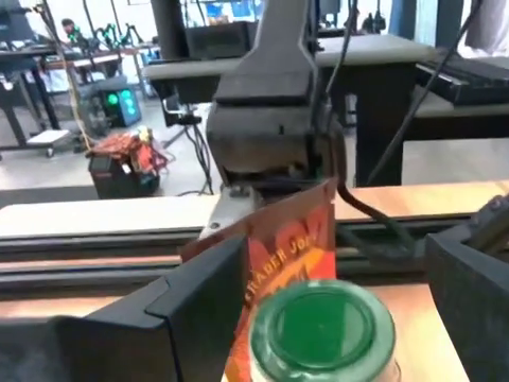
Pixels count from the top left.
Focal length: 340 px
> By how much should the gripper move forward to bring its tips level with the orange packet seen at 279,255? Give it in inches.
1.3 in.
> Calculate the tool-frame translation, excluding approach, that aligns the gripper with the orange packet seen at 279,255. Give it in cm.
It's 2.1 cm to the left and 2.0 cm down in the gripper's frame.
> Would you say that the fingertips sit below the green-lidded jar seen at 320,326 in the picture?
No.
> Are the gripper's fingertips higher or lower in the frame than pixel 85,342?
In the frame, the gripper's fingertips appear higher than pixel 85,342.
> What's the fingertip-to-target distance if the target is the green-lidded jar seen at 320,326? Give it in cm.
2.2 cm away.
